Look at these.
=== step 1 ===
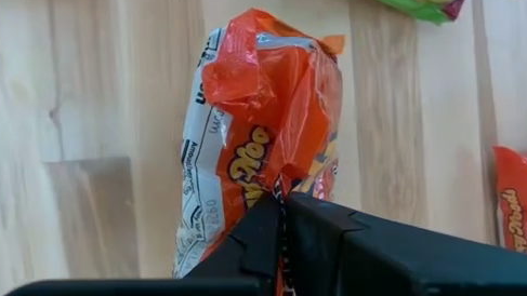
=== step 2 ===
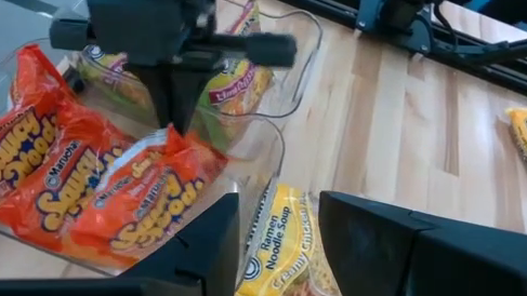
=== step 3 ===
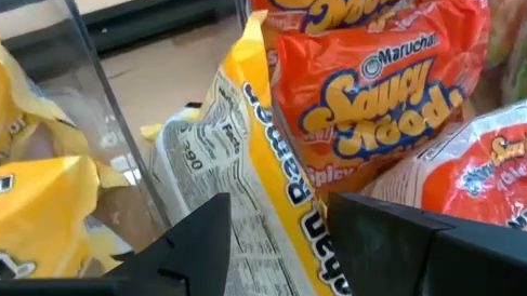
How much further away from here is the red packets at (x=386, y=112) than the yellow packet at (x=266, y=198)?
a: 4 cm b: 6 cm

b

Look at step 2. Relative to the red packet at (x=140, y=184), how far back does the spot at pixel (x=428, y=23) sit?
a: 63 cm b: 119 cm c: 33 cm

c

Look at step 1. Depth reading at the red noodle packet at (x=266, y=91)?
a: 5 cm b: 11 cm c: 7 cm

b

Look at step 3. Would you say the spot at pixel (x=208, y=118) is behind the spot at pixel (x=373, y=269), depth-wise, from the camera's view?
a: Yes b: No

a

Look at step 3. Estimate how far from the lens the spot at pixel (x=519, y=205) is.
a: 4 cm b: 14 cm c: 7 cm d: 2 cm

b

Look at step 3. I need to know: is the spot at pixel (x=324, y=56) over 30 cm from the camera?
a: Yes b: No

b

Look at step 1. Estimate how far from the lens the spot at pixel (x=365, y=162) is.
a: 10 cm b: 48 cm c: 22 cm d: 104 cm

c

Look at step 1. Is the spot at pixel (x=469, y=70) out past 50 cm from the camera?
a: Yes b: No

b

